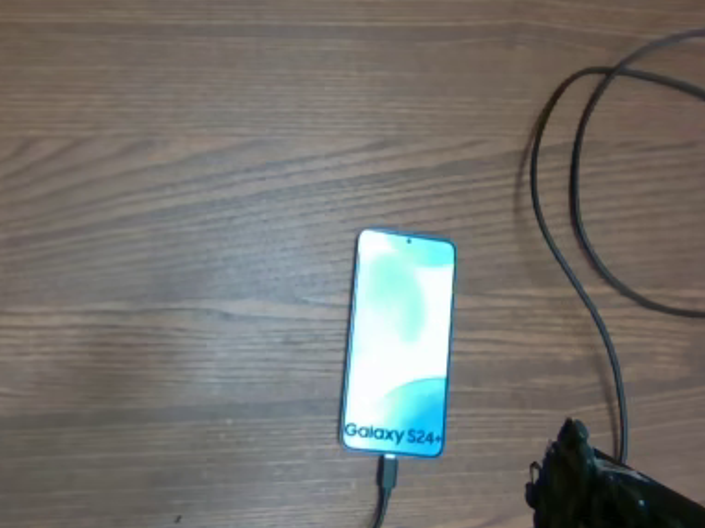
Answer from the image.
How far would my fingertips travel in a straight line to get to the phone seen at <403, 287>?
36.0 cm
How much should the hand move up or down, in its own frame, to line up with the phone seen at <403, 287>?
14.1 cm down
